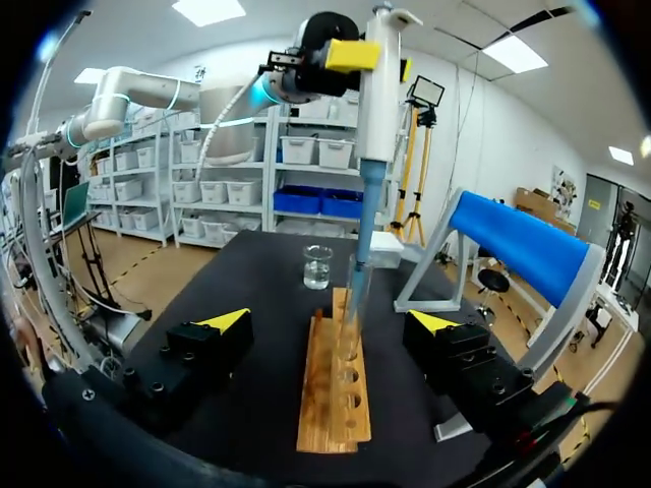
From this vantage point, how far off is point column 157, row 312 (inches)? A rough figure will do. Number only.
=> 45
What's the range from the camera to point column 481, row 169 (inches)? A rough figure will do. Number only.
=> 87
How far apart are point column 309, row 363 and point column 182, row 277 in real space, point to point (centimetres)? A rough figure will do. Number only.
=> 187
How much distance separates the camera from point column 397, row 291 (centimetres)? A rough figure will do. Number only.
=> 49
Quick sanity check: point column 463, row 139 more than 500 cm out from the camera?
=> No.
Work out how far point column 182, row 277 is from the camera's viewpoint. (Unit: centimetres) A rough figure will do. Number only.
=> 160
